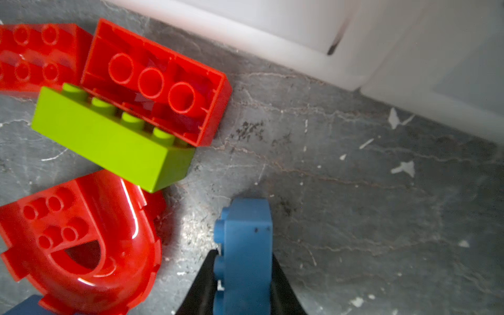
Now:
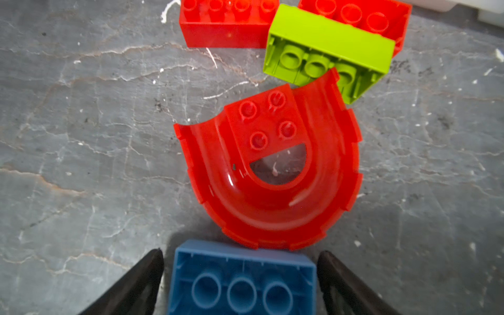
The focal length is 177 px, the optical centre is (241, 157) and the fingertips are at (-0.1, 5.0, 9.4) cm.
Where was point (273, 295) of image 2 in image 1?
out of view
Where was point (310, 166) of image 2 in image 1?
[105, 259]
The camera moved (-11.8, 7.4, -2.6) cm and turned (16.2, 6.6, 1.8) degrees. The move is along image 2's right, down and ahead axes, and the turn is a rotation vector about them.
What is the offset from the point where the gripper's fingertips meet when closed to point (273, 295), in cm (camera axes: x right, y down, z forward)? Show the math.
In image 1: out of view, so can't triangulate
Estimated depth ≈ 7.8 cm
Right of the camera ≈ 1.4 cm
Down from the camera ≈ 5.7 cm
From the fingertips = (right, down, depth) - fingertips = (1.4, 5.7, 7.8) - (-0.1, 5.0, 9.4) = (1.5, 0.7, -1.6) cm
Is that point where the fingertips would close? yes
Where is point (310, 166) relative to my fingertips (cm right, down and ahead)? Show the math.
In image 1: (105, 259)
Lens distortion: small
Without the rotation = (105, 259) rotated by (-16.2, -6.6, -1.8) degrees = (29, 369)
Disparity in x = 29 - 310 = -281 px
Pixels from centre = 29 - 241 = -212 px
Depth = (focal length · move right - pixels from centre · move ahead) / disparity = (177 · (-11.8) - (-212) · (-2.6)) / (-281) = (-2088.6 - 551.2) / (-281) = -2639.8 / (-281) = 9.4 cm
Right of the camera = (x - centre x) · depth / focal length = (310 - 241) · 9.4 / 177 = 3.7 cm
Down from the camera = (y - centre y) · depth / focal length = (166 - 157) · 9.4 / 177 = 0.5 cm
From the fingertips = (right, down, depth) - fingertips = (3.7, 0.5, 9.4) - (-0.1, 5.0, 9.4) = (3.8, -4.5, 0.0) cm
Is that point where the fingertips would close? no
